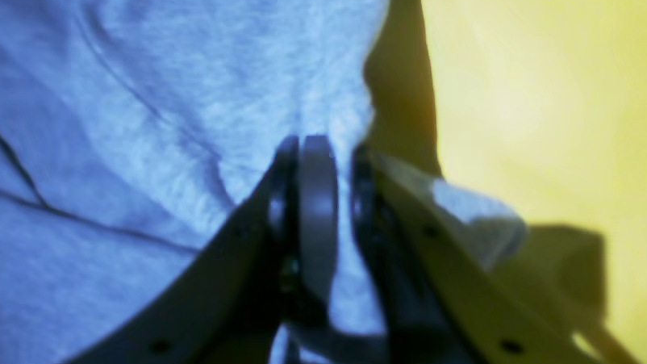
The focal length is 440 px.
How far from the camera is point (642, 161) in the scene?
161mm

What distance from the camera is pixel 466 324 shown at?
6.3 centimetres

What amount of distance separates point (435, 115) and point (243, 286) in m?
0.13

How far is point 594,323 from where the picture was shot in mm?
165

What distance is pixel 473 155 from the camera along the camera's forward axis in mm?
174

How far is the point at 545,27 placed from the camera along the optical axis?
167 millimetres

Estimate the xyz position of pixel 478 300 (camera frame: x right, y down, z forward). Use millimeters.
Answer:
(24, 18, 68)

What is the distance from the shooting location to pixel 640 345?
16.2cm

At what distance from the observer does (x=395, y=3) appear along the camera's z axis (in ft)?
0.58

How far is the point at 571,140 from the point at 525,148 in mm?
17

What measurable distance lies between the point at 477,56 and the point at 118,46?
143 millimetres

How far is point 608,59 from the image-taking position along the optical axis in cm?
16.3

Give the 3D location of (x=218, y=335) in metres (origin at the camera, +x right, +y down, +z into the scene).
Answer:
(-0.015, 0.022, 0.062)

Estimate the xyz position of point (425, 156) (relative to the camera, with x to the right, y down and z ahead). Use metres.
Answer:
(0.041, -0.010, 0.177)

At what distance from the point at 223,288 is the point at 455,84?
0.14 meters

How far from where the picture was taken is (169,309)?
6.7 centimetres

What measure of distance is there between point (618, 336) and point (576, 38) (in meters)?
0.11
